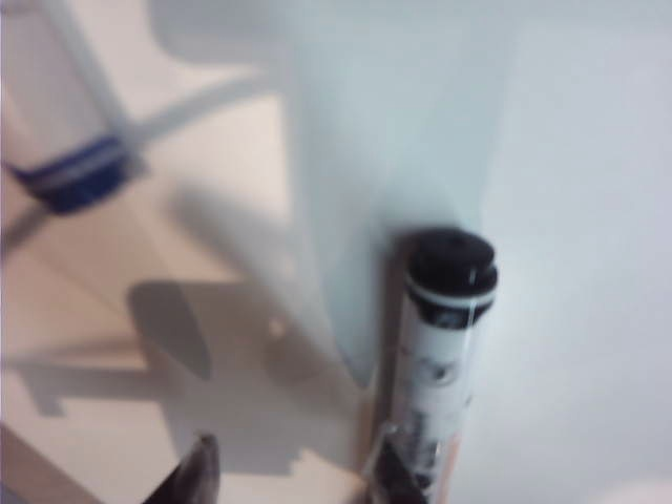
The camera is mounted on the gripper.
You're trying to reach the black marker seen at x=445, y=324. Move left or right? I'm going with right.
